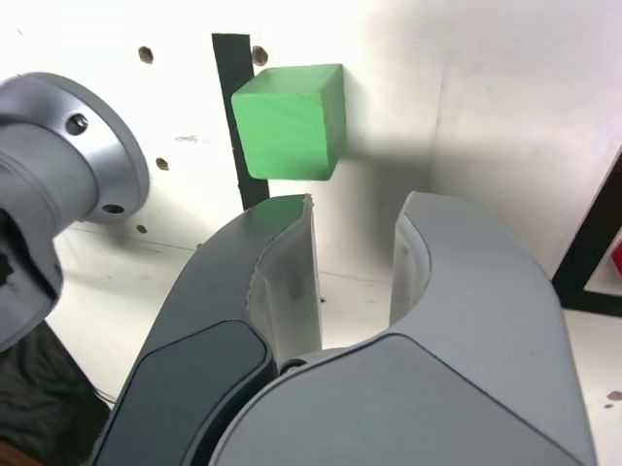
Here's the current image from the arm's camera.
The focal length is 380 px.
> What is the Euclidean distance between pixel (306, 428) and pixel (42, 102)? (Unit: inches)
The distance is about 9.6 inches.
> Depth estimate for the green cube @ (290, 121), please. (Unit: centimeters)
Close to 15.7 centimeters.
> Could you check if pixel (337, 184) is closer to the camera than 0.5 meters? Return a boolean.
True
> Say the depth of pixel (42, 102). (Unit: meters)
The camera is 0.215 meters from pixel (42, 102).
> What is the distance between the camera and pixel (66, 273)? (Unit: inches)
It's 14.2 inches away.
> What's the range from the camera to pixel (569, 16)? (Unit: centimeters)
I'd say 14.3 centimeters.
